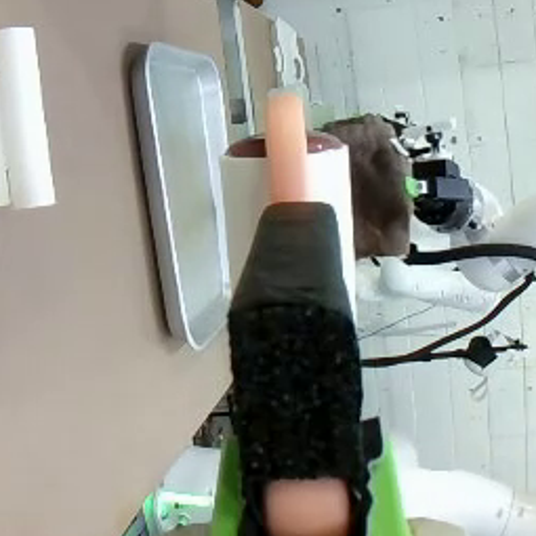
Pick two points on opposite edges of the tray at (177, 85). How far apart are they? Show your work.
True size: about 36.3 cm
Edge pixels: (172, 47), (205, 343)
Size in the image = sqrt((205 - 172)^2 + (343 - 47)^2) = 298 px
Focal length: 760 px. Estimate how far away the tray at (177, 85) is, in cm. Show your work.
Depth = focal length * true size / size in the image = 760 * 36.3 / 298 = 92.6 cm
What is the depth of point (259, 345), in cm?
9.8
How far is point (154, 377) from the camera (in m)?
0.806
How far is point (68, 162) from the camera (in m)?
0.661
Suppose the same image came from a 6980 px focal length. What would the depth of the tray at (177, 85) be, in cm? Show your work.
Depth = focal length * true size / size in the image = 6980 * 36.3 / 298 = 850.2 cm
